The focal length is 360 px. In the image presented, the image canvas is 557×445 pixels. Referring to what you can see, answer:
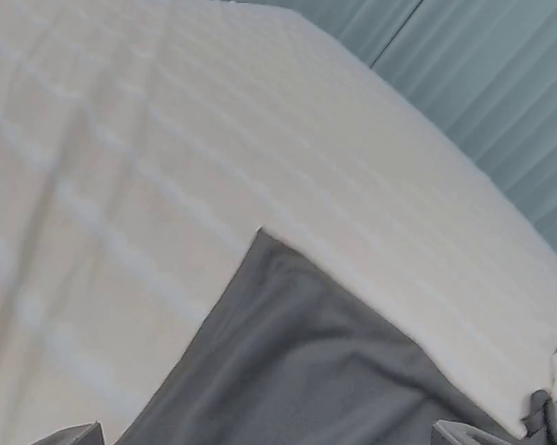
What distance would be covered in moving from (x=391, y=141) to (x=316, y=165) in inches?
13.04

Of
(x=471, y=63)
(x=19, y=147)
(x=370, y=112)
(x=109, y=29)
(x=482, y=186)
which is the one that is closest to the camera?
(x=19, y=147)

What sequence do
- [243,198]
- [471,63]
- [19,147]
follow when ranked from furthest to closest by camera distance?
[471,63] > [243,198] > [19,147]

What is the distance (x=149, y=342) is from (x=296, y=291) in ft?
0.42

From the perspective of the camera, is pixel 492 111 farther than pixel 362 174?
Yes

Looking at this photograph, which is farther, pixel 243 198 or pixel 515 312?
pixel 515 312

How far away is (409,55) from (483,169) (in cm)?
56.4

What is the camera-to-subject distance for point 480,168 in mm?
1407

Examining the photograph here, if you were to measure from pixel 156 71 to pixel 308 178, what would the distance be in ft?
0.75

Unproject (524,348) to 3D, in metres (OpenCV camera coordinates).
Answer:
(0.394, 0.193, 0.480)

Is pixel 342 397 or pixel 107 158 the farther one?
pixel 107 158

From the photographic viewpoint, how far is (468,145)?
1.39 metres

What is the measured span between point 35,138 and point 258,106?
0.30m

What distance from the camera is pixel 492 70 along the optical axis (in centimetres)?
122.9

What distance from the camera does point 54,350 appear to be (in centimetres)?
17.0

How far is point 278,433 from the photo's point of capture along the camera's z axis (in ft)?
0.66

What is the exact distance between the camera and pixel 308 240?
0.35 metres

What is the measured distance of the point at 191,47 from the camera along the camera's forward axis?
519mm

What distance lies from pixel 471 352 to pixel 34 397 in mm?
442

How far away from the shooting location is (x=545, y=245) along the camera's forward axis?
109.2 centimetres

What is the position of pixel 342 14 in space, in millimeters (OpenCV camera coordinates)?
(264, -867, 1375)

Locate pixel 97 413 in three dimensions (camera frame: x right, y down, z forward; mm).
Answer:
(-97, 101, 161)

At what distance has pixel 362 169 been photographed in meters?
0.54
